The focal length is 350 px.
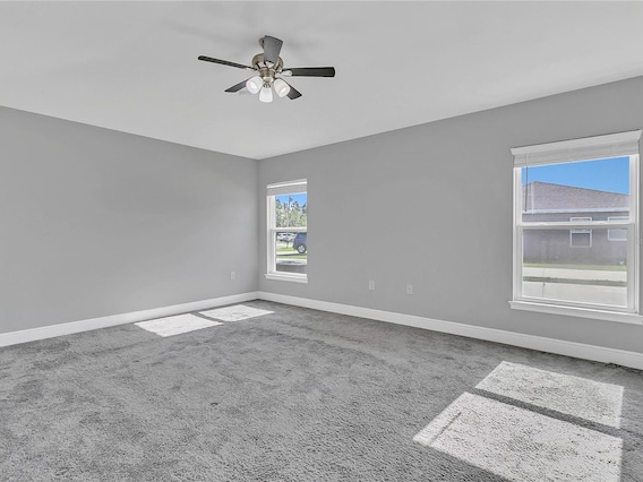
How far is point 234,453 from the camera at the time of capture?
1.81m

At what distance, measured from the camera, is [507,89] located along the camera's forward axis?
3.27m

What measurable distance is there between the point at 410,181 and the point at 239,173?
2894 millimetres

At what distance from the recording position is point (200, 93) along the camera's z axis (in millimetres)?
3206

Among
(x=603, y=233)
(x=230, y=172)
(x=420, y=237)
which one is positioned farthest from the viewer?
(x=230, y=172)

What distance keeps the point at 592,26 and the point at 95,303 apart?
17.4 ft

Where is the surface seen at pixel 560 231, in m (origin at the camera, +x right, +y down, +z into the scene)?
(2.34, -0.09, 3.46)

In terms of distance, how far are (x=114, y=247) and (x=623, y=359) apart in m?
5.44

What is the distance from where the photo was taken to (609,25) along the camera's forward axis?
2.26m

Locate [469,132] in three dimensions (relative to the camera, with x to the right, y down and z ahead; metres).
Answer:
(1.64, -1.20, 3.89)

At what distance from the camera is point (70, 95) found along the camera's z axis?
3226 mm

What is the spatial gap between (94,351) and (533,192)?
4657mm

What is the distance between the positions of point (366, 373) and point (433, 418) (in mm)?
758

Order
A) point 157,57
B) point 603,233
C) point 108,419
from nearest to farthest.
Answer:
point 108,419 < point 157,57 < point 603,233

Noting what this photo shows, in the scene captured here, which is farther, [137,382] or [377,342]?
[377,342]

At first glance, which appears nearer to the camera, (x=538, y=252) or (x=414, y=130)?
(x=538, y=252)

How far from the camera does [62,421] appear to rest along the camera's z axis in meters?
2.07

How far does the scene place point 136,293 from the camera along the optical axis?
4.51 m

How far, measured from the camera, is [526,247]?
3.64 m

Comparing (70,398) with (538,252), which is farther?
(538,252)

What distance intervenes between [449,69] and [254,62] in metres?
1.57

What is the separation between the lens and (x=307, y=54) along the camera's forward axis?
2.58m

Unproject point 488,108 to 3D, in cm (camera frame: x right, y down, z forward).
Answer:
(177, -141, 373)
